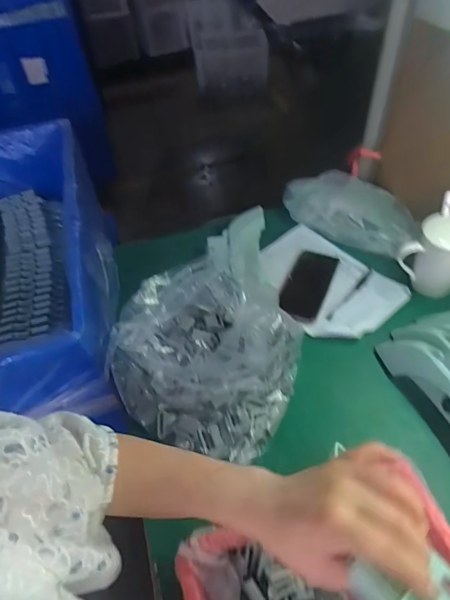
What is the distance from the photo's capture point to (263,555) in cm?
42.9

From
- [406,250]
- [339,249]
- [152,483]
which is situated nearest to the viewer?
[152,483]

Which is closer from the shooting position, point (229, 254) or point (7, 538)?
point (7, 538)

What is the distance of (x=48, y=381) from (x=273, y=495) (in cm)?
39.9

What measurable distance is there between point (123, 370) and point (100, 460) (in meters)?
0.264

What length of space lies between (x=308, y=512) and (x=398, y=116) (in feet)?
2.399

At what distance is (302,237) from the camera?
0.806 m

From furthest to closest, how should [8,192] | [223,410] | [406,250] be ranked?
[8,192] > [406,250] > [223,410]

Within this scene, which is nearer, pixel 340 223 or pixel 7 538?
pixel 7 538

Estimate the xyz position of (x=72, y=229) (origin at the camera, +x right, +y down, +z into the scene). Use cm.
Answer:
(-26.5, -12.2, 69.5)

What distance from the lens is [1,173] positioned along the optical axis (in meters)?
1.049

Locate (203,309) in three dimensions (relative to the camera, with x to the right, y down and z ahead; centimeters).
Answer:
(-3.6, 1.6, 65.0)

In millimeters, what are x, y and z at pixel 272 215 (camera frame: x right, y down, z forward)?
(101, -181, 853)

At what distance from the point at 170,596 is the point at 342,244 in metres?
0.625

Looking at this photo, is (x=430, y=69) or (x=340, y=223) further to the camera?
(x=340, y=223)

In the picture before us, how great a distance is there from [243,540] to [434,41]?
73.8 centimetres

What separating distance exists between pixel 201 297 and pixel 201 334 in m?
0.065

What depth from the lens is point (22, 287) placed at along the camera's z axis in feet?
2.867

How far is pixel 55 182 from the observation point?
107.4 centimetres

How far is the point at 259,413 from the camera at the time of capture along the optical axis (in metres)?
0.564

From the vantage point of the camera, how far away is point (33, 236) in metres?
1.010

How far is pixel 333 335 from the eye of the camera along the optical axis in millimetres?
649

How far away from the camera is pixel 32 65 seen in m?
1.797
